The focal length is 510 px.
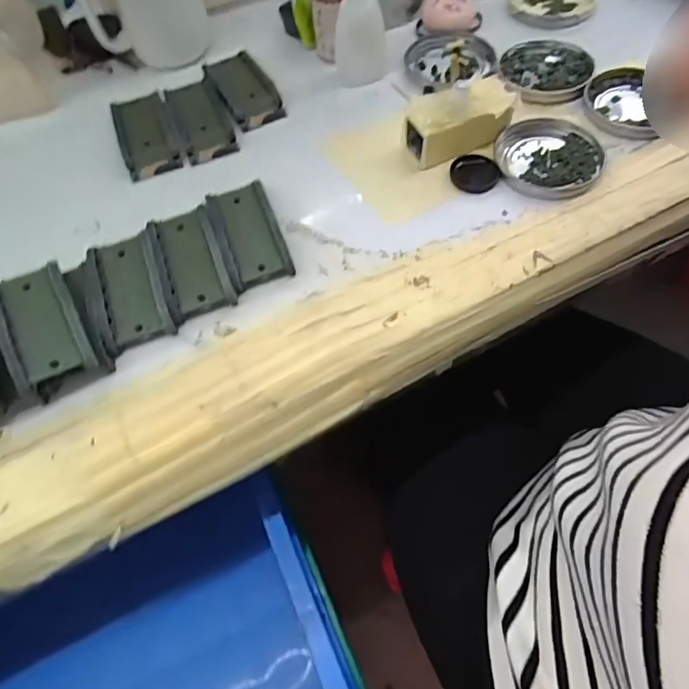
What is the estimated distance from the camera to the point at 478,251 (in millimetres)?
353

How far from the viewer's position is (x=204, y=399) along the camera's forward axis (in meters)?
0.303

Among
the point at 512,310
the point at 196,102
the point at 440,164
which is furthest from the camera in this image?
the point at 196,102

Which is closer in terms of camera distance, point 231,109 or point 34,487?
point 34,487

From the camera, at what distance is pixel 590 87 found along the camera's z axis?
0.422m

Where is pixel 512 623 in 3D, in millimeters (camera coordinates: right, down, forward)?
(106, 177, 322)

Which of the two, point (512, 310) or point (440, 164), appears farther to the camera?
point (440, 164)

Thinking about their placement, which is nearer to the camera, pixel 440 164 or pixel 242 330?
pixel 242 330

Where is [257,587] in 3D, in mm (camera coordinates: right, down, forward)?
(-72, 201, 420)

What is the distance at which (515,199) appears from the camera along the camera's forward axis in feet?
1.219

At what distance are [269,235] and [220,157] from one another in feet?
0.370

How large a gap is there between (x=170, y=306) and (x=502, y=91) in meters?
0.297

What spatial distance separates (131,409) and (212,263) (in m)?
0.109

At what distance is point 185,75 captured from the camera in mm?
483

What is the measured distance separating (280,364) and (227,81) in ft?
0.940

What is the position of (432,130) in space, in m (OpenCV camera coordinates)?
(0.064, -0.156, 0.372)

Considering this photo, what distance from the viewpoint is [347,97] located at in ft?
1.497

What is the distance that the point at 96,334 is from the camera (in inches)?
12.69

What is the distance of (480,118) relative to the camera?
0.375 m

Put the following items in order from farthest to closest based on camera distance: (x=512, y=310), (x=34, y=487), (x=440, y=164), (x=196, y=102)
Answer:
(x=196, y=102), (x=440, y=164), (x=512, y=310), (x=34, y=487)

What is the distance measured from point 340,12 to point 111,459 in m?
0.394

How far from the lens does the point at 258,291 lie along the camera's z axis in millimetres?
352

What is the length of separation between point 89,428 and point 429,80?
15.36 inches
